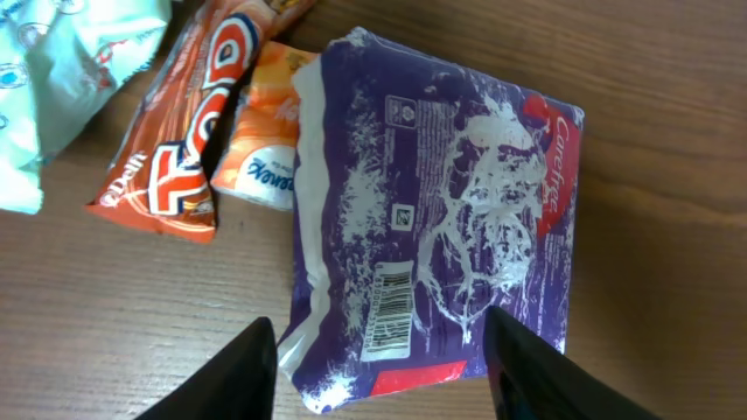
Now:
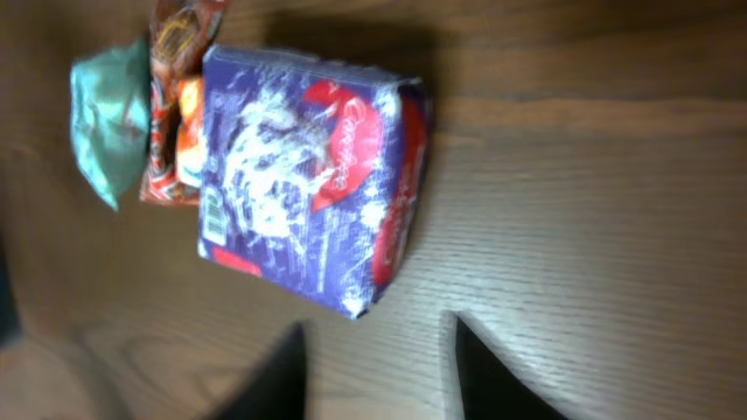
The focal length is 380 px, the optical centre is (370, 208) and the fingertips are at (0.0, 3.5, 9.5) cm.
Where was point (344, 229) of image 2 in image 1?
[557, 254]
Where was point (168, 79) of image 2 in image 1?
[265, 34]
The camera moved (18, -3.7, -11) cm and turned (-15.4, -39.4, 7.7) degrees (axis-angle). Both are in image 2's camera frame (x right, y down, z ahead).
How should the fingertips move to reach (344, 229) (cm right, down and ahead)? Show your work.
In image 1: (557, 254)
Lens distortion: small
Corrected for the turn = (557, 254) rotated by (15.4, 39.4, -7.7) degrees = (1226, 48)
Disparity in x = 1226 - 344 = 882 px
Pixels from centre = 1226 - 370 = 856 px
Depth = (focal length * move right - pixels from centre * move ahead) / disparity = (380 * 18 - 856 * (-11)) / 882 = (6840 - (-9416)) / 882 = 16256 / 882 = 18.4 cm
Right of the camera = (x - centre x) * depth / focal length = (344 - 370) * 18.4 / 380 = -1.3 cm
Down from the camera = (y - centre y) * depth / focal length = (229 - 208) * 18.4 / 380 = 1.0 cm
From the fingertips = (right, down, depth) - fingertips = (-1.3, 1.0, 18.4) - (0.0, 3.5, 9.5) = (-1.3, -2.5, 8.9) cm
Between the fingers? no
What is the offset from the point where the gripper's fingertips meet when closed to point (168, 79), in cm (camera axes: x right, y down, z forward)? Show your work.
In image 1: (265, 34)
Lens distortion: small
Corrected for the turn = (265, 34) rotated by (15.4, 39.4, -7.7) degrees = (508, -122)
Disparity in x = 508 - 168 = 340 px
Pixels from centre = 508 - 370 = 138 px
Depth = (focal length * move right - pixels from centre * move ahead) / disparity = (380 * 18 - 138 * (-11)) / 340 = (6840 - (-1518)) / 340 = 8358 / 340 = 24.6 cm
Right of the camera = (x - centre x) * depth / focal length = (168 - 370) * 24.6 / 380 = -13.1 cm
Down from the camera = (y - centre y) * depth / focal length = (79 - 208) * 24.6 / 380 = -8.4 cm
From the fingertips = (right, down, depth) - fingertips = (-13.1, -8.4, 24.6) - (0.0, 3.5, 9.5) = (-13.1, -11.9, 15.1) cm
Between the fingers? no
